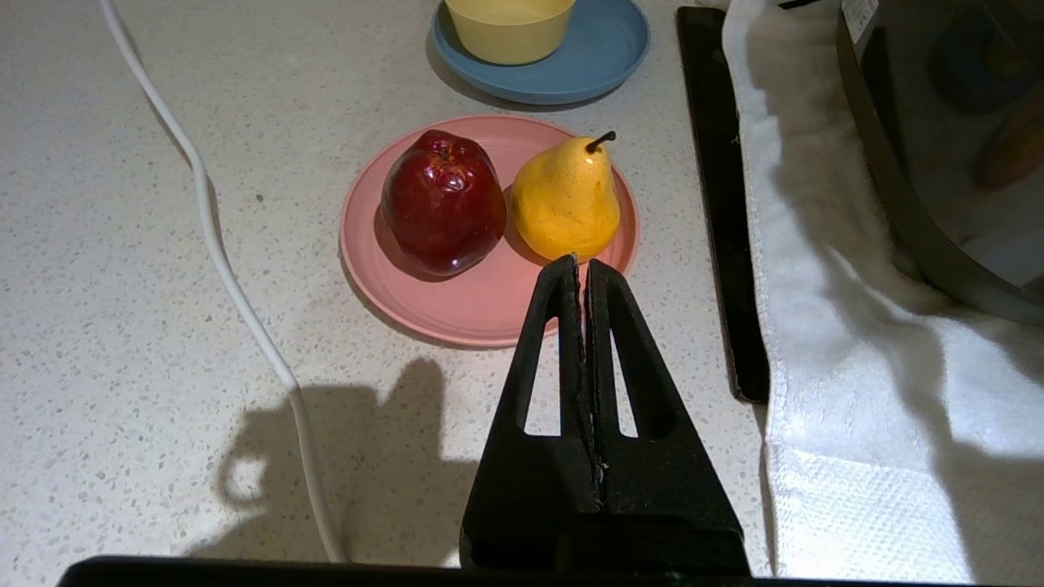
Tell me whether the white cloth at 904,437 is left or right of the pink plate at 466,308 in the image. Format: JSON
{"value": "right"}
Which way must the yellow pear move to reach the white cloth at 904,437, left or right? Format: JSON
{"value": "right"}
In the photo, is the red apple right or left of the white cloth at 904,437? Format: JSON
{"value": "left"}
Moving the pink plate at 466,308 toward the white cloth at 904,437: up or down, as seen in the picture? Format: JSON
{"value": "down"}
Is the red apple too wide for gripper fingers that max out at 10 centimeters? Format: JSON
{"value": false}
Picture-wise, is the red apple up or down from the white cloth at 904,437? Format: JSON
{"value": "up"}
Which way in the image, up or down, should the robot move the white cloth at 904,437 to put it at the yellow pear? Format: JSON
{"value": "up"}
